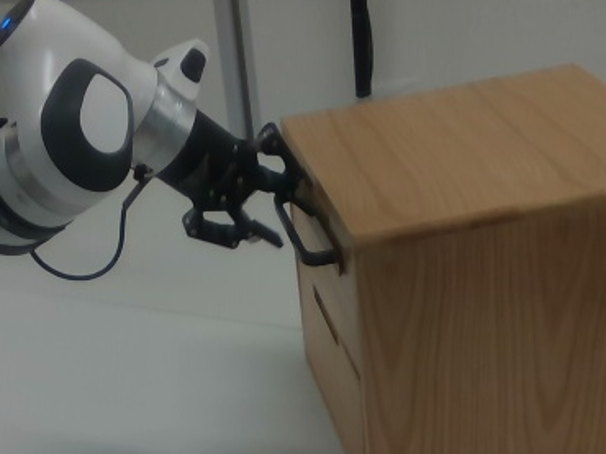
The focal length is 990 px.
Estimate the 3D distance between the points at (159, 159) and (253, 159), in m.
0.105
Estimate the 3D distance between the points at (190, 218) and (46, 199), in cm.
21.7
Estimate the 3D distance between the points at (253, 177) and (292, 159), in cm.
4.3
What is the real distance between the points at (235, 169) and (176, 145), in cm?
8.7
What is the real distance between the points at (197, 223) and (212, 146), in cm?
10.2
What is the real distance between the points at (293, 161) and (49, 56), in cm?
27.0
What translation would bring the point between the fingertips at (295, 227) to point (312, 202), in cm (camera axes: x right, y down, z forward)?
1.5, -2.1, -2.4
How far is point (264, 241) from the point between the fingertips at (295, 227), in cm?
3.8
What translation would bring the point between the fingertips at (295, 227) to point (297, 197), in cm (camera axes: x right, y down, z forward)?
-0.1, -2.4, -3.8
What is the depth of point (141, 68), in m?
0.875
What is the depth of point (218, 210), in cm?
98.8
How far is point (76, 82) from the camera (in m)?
0.797
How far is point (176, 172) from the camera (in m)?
0.919
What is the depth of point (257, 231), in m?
1.018
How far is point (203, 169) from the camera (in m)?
0.923
